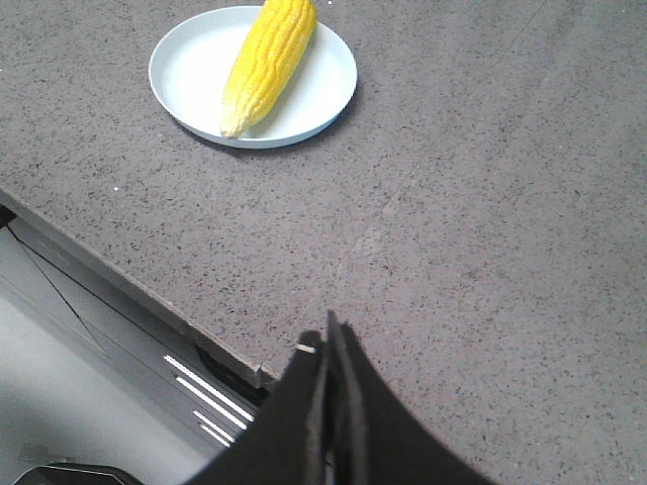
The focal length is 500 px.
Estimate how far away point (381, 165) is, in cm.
42.2
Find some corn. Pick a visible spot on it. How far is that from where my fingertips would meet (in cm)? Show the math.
Where the fingertips would meet: pixel (333, 367), depth ≈ 11.7 cm
Corn: pixel (281, 30), depth ≈ 43.5 cm
Forward = object depth - fingertip depth = 43.5 - 11.7 = 31.8 cm
Right of the fingertips ≈ -3.7 cm
Down from the fingertips ≈ -20.6 cm
Straight-line distance = √(forward² + right² + down²) = √(31.8² + (-3.7)² + (-20.6)²) = 38.1 cm
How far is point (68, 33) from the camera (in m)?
0.486
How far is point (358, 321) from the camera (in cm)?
33.9
